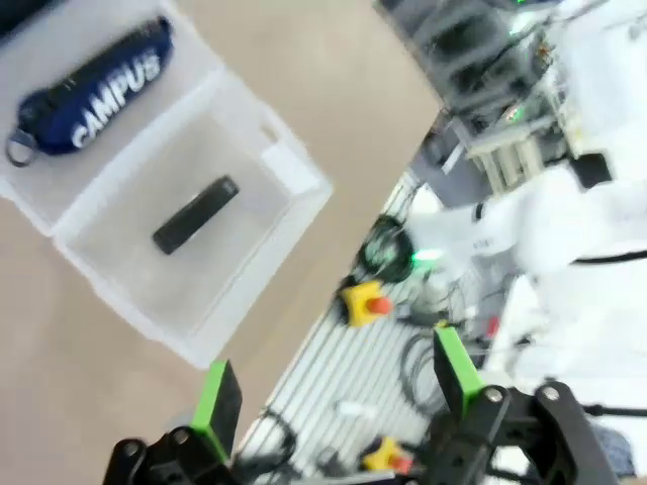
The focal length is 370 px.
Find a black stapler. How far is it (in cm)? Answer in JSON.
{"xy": [194, 215], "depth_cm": 40.8}
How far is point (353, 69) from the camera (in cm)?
64.4
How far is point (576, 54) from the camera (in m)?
1.515
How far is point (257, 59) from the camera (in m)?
0.522
